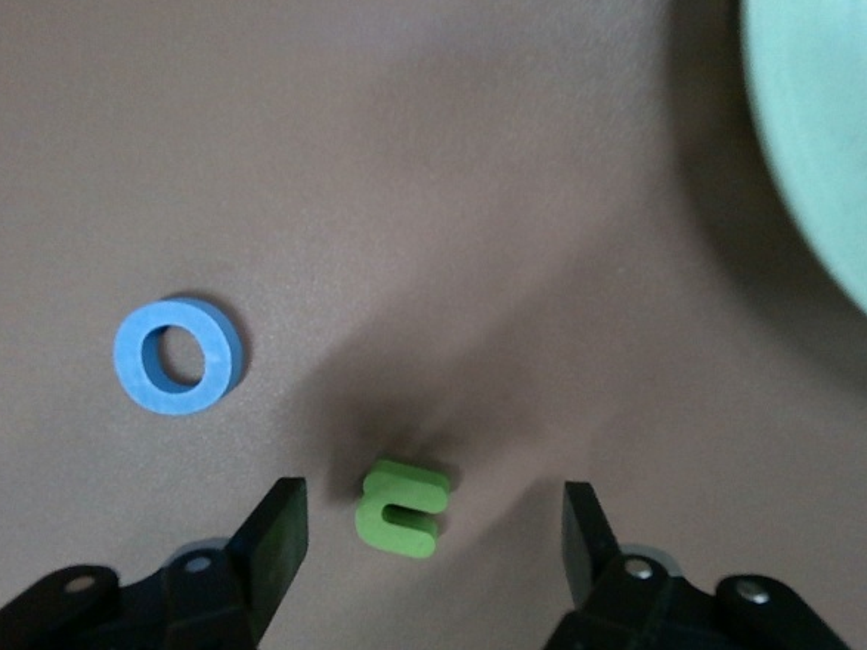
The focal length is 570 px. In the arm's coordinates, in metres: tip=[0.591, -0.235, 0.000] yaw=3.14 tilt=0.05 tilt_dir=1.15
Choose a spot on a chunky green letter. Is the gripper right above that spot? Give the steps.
Chunky green letter: at (402, 504)
Where the gripper would land: (434, 519)
Error right in the picture ≈ -0.009 m
Error up in the picture ≈ 0.006 m
Picture right, in the arm's axes = (cos(yaw), sin(yaw)) = (cos(3.14), sin(3.14)) = (-1.000, 0.002)
Picture up, in the arm's axes = (-sin(yaw), cos(yaw)) = (-0.002, -1.000)
Move = error right × picture right + error up × picture up = -0.009 × (-1.000, 0.002) + 0.006 × (-0.002, -1.000) = (0.009, -0.006) m
Target = tip + move = (0.591, -0.235) + (0.009, -0.006) = (0.600, -0.241) m
Length of the move = √(0.009² + (-0.006)²) = 0.011 m
Lined up (within 0.02 m)? 0.011 < 0.02, so yes
